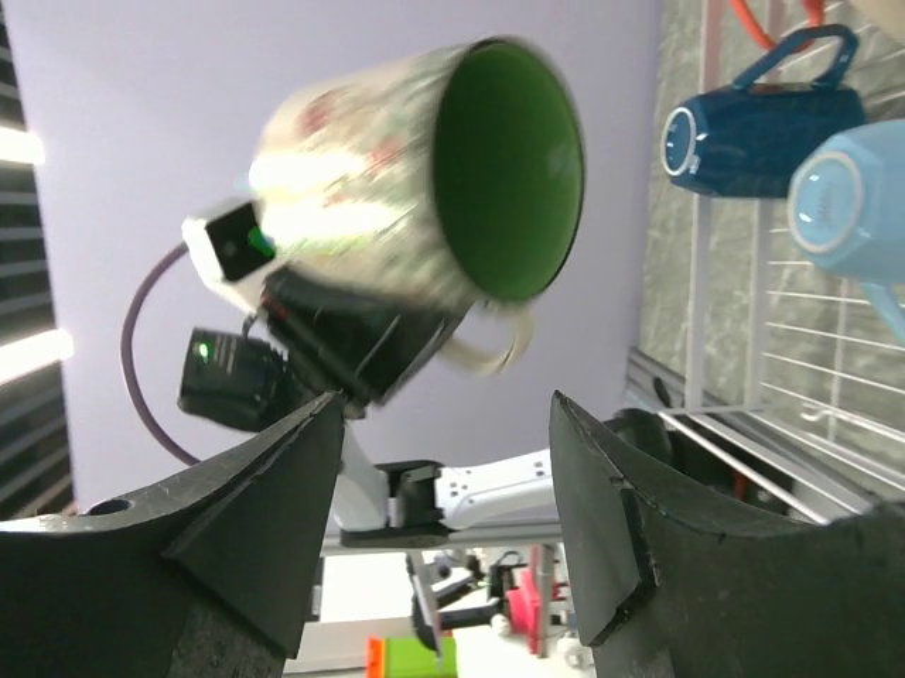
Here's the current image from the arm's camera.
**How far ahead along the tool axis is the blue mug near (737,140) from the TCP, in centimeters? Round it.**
25 cm

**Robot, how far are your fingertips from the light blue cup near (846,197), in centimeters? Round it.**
22 cm

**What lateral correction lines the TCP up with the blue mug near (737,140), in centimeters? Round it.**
right by 18 cm

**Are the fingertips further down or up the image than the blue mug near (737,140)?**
down

